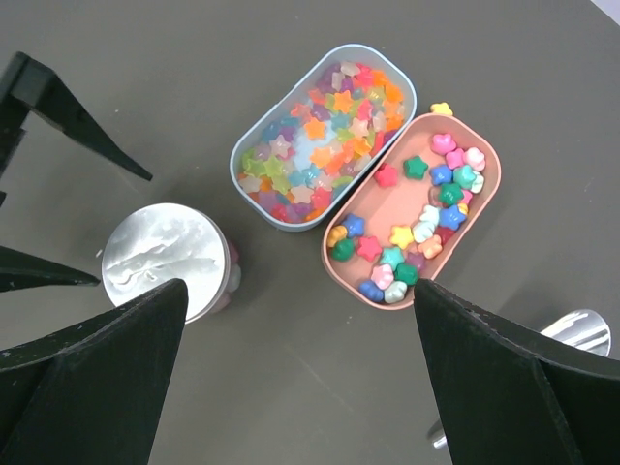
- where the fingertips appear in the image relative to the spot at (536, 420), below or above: above
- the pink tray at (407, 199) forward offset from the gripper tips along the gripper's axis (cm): 19.0
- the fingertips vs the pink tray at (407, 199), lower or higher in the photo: lower
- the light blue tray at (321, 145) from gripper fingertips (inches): 9.9
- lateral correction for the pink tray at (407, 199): right
